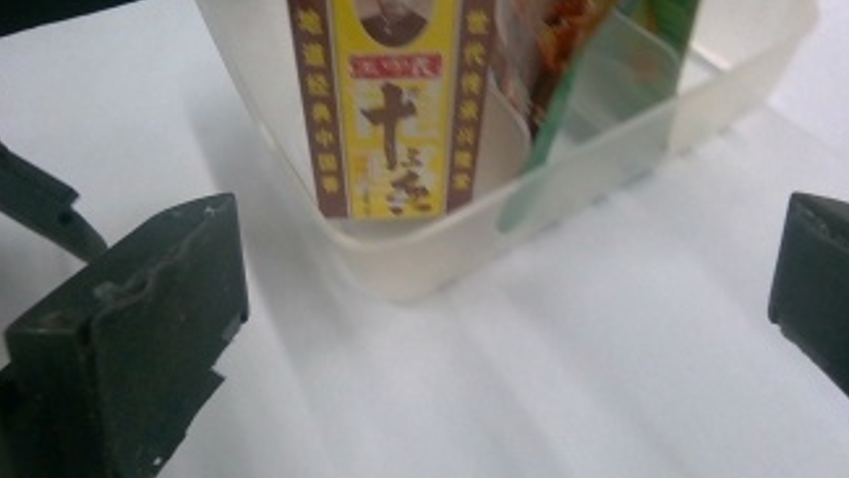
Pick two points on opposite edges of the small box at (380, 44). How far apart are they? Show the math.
Physical span ≈ 5.7 cm
Edge pixels: (293, 44), (489, 44)
Span in pixels = 489 − 293 = 196 px
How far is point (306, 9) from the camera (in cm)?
15.7
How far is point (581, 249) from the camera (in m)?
0.228
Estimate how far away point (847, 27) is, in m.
0.311
